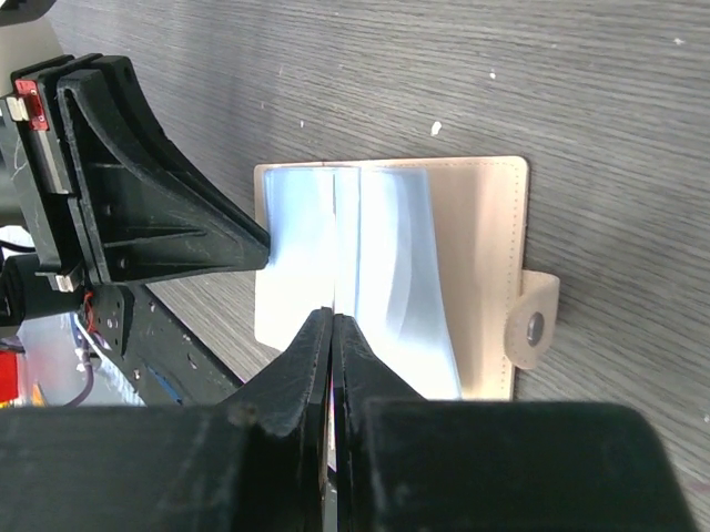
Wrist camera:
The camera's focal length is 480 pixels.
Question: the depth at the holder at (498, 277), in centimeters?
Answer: 18

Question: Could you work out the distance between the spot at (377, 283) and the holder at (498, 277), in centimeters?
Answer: 5

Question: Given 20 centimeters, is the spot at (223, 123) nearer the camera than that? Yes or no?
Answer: No.

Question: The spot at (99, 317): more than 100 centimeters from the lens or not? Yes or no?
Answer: No.

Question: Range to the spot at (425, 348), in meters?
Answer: 0.20

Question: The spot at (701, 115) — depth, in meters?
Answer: 0.14

